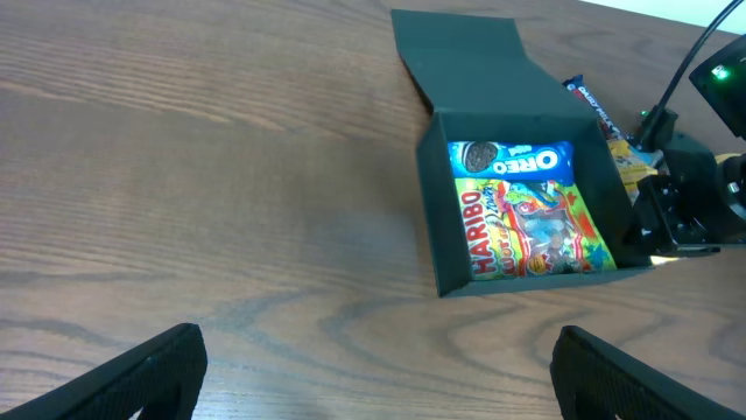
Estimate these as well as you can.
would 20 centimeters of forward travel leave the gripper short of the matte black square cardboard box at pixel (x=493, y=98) Yes.
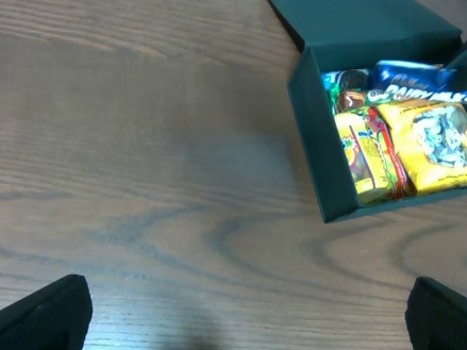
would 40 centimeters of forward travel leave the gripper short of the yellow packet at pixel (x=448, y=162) No.
